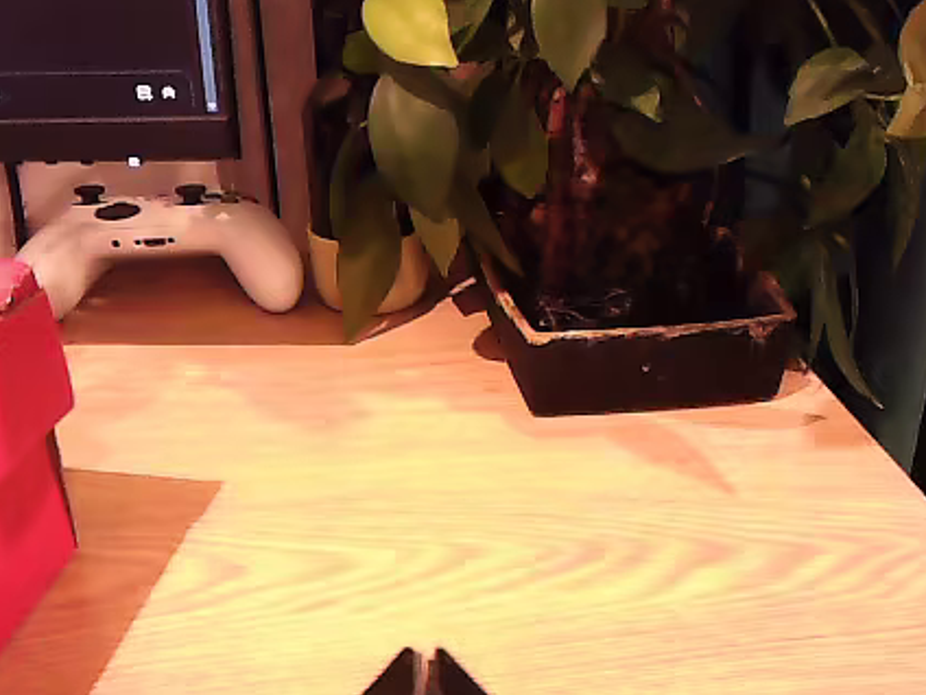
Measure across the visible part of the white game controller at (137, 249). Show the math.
True size ≈ 14.7 cm
Opposite edges: (18, 253), (293, 245)
Size in the image = √((293 − 18)² + (253 − 245)²) = 275 px
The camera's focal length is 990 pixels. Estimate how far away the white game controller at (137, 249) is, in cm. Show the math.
Depth = focal length × true size / size in the image = 990 × 14.7 / 275 = 52.9 cm
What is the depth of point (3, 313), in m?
0.299
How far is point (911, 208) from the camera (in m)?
0.412
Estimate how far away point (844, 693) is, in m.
0.306
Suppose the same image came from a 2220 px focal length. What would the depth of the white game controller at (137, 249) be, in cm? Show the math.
Depth = focal length × true size / size in the image = 2220 × 14.7 / 275 = 118.7 cm
